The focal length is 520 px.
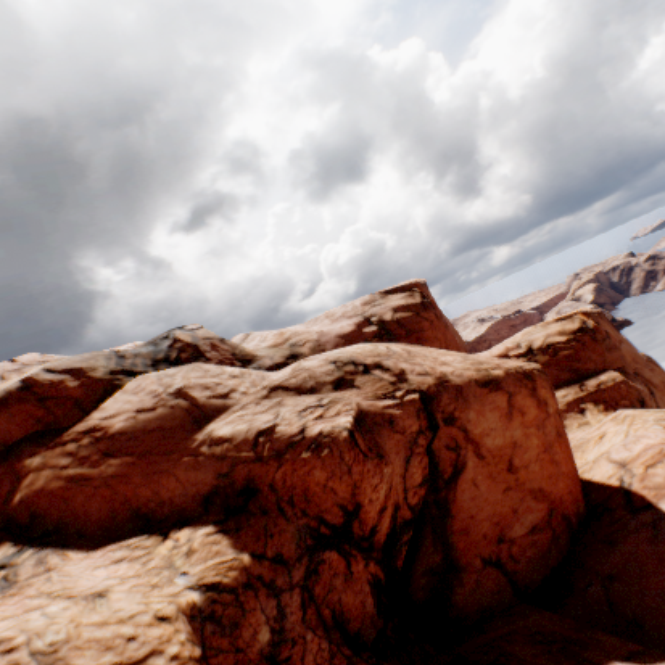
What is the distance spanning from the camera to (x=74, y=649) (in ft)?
40.8

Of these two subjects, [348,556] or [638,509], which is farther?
[638,509]

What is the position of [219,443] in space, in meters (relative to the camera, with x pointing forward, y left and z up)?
(20.08, 4.08, -4.10)

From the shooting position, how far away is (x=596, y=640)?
53.8 feet

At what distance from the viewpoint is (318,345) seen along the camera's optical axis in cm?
2858

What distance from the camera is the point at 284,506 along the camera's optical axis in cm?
1859

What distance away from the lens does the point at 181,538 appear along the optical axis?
1747 cm

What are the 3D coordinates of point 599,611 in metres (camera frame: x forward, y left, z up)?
(19.90, -10.46, -10.81)

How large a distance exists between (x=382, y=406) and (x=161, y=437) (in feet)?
28.1

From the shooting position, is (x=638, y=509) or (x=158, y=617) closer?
(x=158, y=617)

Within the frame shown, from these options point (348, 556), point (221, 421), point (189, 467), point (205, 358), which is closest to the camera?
point (348, 556)

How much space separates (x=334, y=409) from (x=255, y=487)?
158 inches

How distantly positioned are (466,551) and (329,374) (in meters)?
9.22

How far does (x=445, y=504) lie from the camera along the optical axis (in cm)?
2141

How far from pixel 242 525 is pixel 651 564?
15.7 metres

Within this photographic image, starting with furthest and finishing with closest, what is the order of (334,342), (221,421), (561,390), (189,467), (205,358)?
1. (561,390)
2. (334,342)
3. (205,358)
4. (221,421)
5. (189,467)

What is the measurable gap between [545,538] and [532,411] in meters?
5.50

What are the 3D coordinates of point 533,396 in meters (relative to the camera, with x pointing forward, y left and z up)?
(24.44, -9.84, -3.13)

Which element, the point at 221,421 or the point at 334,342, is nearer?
the point at 221,421

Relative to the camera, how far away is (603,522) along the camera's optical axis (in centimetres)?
2313

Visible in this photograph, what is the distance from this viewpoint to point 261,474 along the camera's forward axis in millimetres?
18964

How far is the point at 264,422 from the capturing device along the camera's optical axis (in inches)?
806

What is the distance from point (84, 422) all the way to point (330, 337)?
1265 cm
